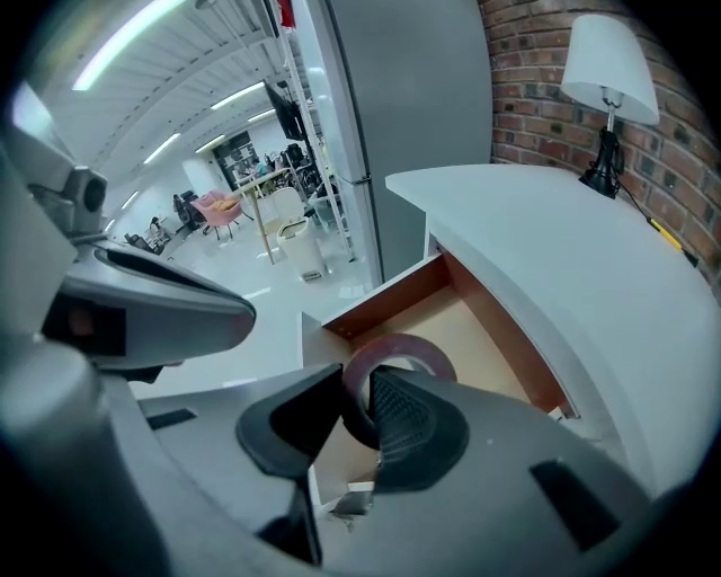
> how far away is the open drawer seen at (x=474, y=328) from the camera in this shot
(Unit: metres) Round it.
~0.27 m
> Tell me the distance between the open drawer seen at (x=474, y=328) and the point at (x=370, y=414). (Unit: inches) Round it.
~11 in
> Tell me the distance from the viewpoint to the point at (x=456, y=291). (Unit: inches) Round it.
~12 in
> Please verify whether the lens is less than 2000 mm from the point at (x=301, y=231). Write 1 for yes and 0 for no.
1
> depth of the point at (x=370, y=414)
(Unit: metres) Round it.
~0.09 m
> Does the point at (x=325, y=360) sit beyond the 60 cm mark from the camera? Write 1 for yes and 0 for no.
0
